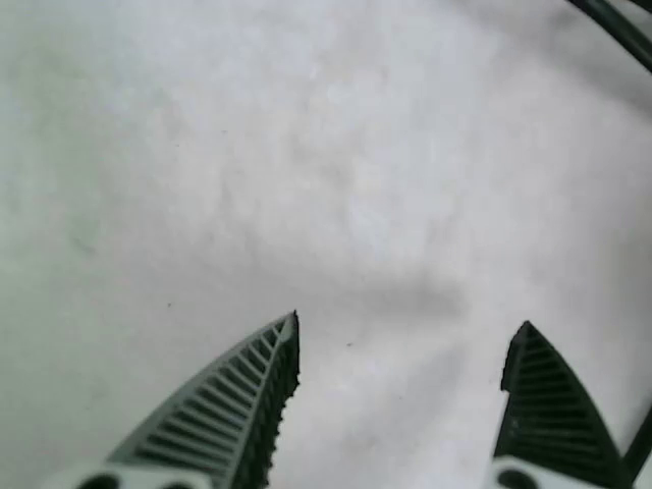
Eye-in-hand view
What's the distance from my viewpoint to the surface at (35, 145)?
5.3 in or so.
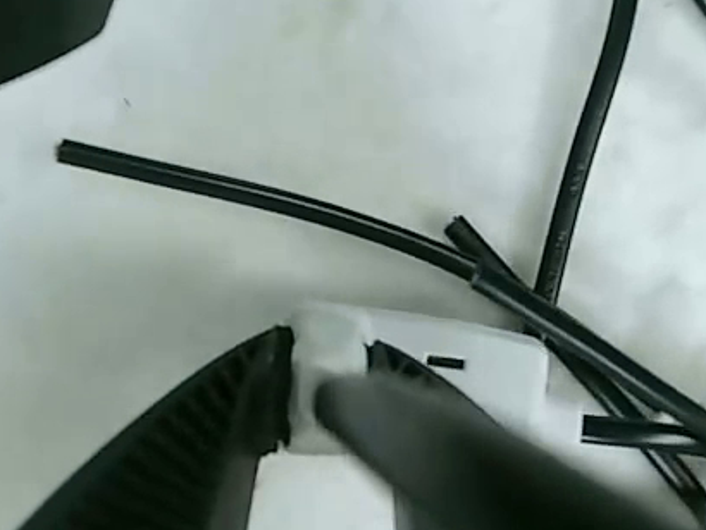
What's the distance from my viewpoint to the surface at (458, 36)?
6.2 in or so.
